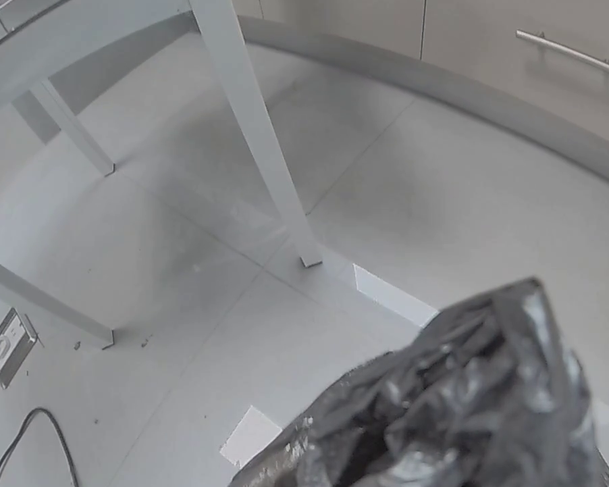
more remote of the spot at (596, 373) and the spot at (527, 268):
spot at (527, 268)
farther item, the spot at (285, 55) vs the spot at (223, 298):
spot at (285, 55)
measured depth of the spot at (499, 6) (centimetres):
37.9
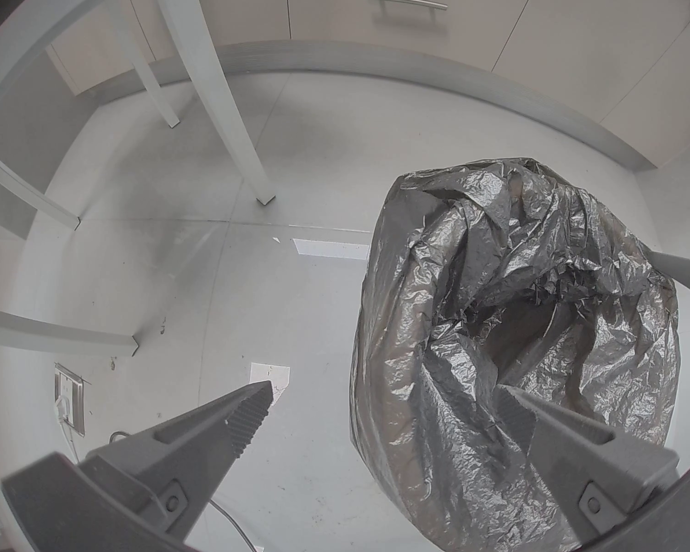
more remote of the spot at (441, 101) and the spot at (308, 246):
spot at (441, 101)
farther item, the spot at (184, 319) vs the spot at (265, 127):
spot at (265, 127)
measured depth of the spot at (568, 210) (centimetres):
10.9
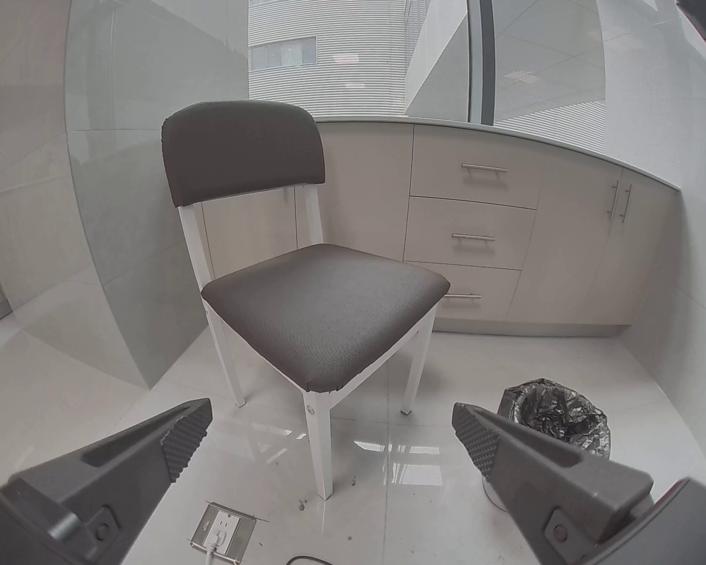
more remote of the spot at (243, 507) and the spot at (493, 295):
spot at (493, 295)
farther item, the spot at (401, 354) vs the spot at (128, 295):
spot at (401, 354)
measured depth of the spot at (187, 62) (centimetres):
62.8
